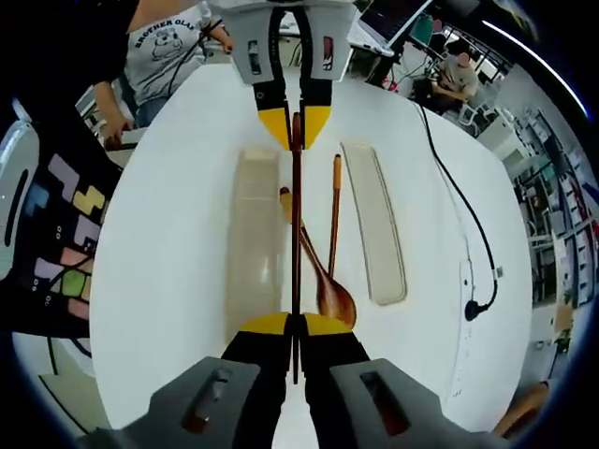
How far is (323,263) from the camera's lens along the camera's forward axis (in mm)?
218

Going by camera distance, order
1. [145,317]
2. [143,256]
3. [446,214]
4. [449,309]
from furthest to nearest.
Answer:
[446,214]
[449,309]
[143,256]
[145,317]

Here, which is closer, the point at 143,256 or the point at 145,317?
the point at 145,317

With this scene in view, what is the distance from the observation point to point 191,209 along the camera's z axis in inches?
8.58

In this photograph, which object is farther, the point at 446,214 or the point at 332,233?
the point at 446,214

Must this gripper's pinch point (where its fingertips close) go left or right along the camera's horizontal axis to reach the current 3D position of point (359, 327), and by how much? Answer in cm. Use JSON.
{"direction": "right", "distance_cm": 6.1}

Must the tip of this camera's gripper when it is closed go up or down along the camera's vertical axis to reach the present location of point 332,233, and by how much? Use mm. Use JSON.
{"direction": "up", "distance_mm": 44}

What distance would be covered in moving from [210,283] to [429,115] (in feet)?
2.054

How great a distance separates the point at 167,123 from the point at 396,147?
1.370 ft

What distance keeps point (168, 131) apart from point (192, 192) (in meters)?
0.147

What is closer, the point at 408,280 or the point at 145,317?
the point at 145,317

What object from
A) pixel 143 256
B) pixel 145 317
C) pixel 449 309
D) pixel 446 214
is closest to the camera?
pixel 145 317

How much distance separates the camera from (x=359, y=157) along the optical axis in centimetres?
28.3

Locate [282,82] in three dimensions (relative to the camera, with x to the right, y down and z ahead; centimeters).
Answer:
(-1.0, -10.0, 11.4)

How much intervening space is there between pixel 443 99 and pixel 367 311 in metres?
1.966

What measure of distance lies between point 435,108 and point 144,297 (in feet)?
6.907

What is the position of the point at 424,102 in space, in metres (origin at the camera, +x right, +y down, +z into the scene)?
(1.172, -1.116, 1.275)

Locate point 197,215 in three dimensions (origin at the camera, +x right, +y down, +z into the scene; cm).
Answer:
(-11.9, -1.0, 21.6)

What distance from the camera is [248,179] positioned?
240mm

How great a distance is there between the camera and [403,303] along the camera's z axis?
213mm

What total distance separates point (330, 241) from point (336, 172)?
9.8cm

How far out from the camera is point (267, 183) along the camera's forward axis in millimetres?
242

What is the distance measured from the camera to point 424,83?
1159mm

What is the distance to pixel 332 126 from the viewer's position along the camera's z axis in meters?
0.300

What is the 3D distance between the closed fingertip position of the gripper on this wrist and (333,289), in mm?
79

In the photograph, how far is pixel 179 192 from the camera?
0.223 meters

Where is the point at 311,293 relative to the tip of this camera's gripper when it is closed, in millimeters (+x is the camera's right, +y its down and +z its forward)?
(5, 19, 77)
